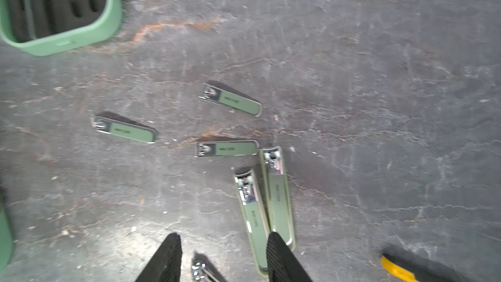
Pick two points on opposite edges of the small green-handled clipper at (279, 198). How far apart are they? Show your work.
True size ≈ 2.0 cm
Edges: (266, 200), (289, 197)
Size in the image = √((289 - 266)² + (200 - 197)²) = 23 px
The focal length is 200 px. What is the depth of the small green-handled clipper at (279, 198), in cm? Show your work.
Depth = focal length × true size / size in the image = 200 × 2.0 / 23 = 17.4 cm
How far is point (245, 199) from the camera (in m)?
0.179
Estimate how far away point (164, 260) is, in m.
0.076
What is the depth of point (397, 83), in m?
0.186
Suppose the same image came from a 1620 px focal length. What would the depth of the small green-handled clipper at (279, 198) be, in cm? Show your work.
Depth = focal length × true size / size in the image = 1620 × 2.0 / 23 = 140.9 cm
